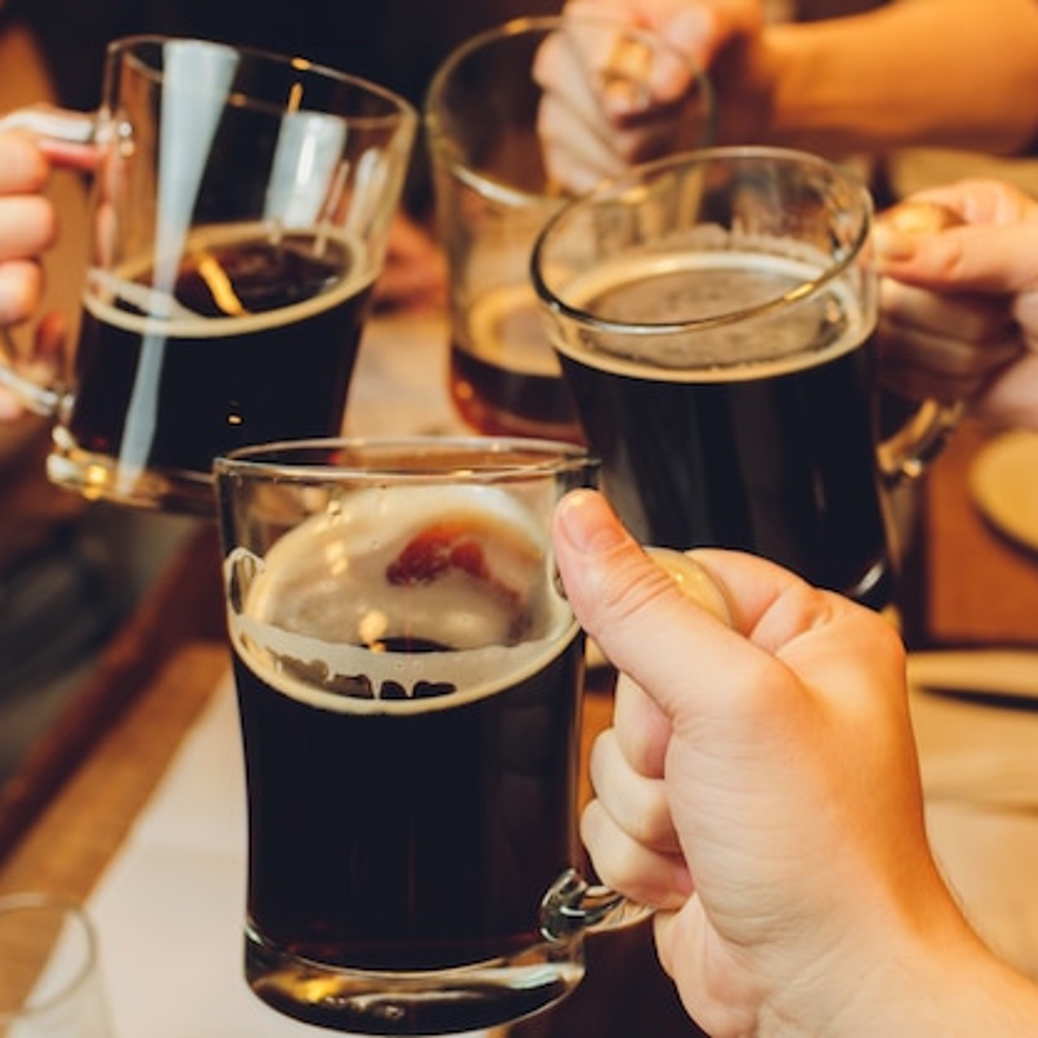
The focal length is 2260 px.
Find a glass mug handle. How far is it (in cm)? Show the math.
Location: (576, 889)
Endpoints: (576, 934), (695, 561)
Size in pixels = sqrt((695 - 576)^2 + (934 - 561)^2) = 392 px
Physical size: about 9.7 cm
Distance = focal length * physical size / size in pixels = 2260 * 9.7 / 392 = 55.9 cm
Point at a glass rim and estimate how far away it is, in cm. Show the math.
Location: (397, 454)
Endpoints: (212, 464), (596, 459)
Size in pixels = sqrt((596 - 212)^2 + (464 - 459)^2) = 384 px
Physical size: about 9.3 cm
Distance = focal length * physical size / size in pixels = 2260 * 9.3 / 384 = 54.7 cm
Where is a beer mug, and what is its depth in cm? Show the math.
Location: (406, 733)
Endpoints: (387, 444), (431, 1031)
Size in pixels = sqrt((431 - 387)^2 + (1031 - 444)^2) = 589 px
Physical size: about 14.2 cm
Distance = focal length * physical size / size in pixels = 2260 * 14.2 / 589 = 54.5 cm
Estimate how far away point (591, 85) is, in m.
0.739
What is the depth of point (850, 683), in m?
0.529
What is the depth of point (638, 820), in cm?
55.1
